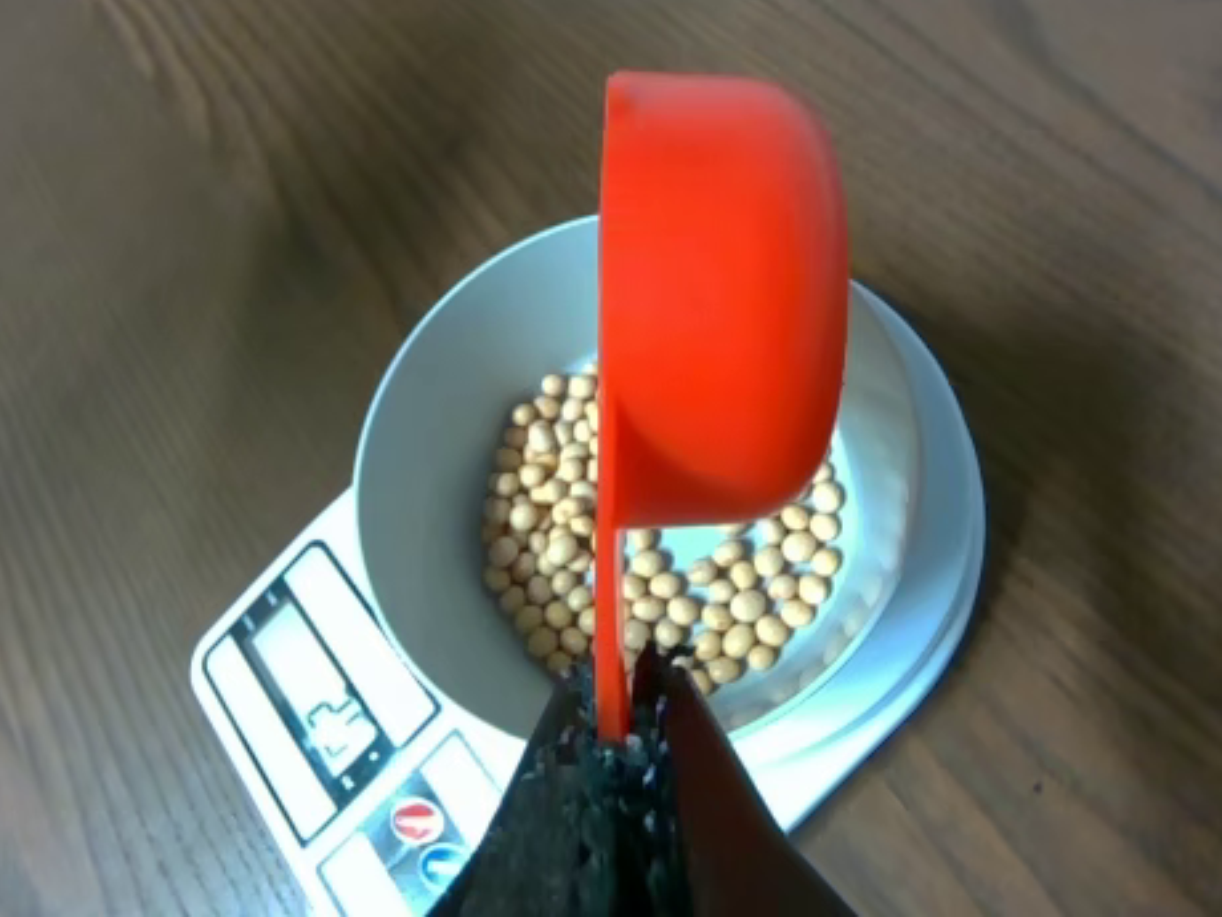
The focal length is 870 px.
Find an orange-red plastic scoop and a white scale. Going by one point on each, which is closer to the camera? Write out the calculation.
Orange-red plastic scoop: pixel (723, 275), depth ≈ 10.3 cm
White scale: pixel (375, 769), depth ≈ 23.4 cm
Comparison: 10.3 < 23.4
Closer to the camera: orange-red plastic scoop
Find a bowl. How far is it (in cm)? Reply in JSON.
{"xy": [506, 330], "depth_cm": 21.5}
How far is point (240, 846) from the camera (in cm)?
25.5
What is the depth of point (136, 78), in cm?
40.6
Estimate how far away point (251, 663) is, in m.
0.258
